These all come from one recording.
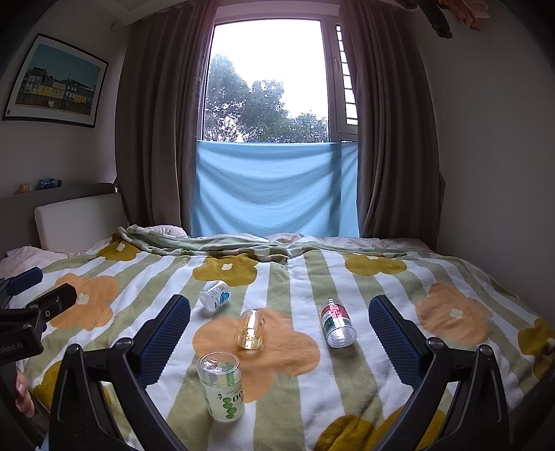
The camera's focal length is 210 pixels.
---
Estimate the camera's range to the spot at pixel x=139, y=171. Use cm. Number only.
112.5
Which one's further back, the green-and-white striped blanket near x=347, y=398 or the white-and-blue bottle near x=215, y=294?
white-and-blue bottle
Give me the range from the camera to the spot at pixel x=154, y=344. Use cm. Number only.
7.2
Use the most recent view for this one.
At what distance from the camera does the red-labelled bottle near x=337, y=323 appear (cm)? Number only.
41.2
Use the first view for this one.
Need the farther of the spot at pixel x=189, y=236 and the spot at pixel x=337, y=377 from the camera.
spot at pixel x=189, y=236
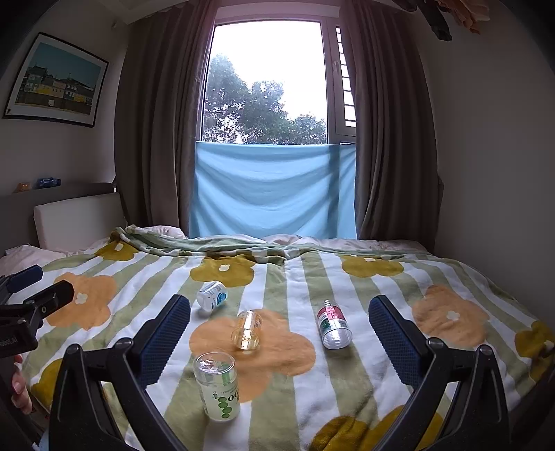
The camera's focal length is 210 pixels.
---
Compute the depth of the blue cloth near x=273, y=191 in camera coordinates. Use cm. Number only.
134.6
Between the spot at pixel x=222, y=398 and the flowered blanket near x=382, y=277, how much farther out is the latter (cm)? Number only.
42.3
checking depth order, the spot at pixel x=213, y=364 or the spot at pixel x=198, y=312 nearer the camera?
spot at pixel x=213, y=364
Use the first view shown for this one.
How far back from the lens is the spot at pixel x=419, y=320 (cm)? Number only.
43.5
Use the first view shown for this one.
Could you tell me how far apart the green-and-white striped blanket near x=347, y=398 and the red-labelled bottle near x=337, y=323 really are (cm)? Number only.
17.0
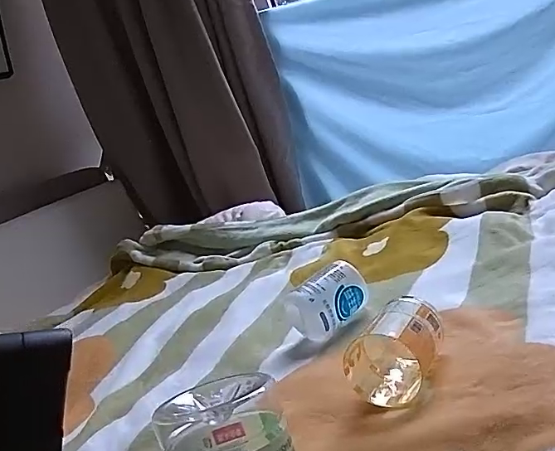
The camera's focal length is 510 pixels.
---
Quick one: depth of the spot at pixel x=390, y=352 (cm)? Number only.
36.2
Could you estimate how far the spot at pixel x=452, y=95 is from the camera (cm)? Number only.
122.6
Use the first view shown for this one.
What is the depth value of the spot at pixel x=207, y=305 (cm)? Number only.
54.7
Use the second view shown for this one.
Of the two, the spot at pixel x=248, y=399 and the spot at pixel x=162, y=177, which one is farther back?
spot at pixel x=162, y=177
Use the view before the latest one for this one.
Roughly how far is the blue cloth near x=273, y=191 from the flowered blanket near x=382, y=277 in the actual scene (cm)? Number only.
89.5
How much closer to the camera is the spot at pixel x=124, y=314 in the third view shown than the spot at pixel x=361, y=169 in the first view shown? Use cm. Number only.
34.0
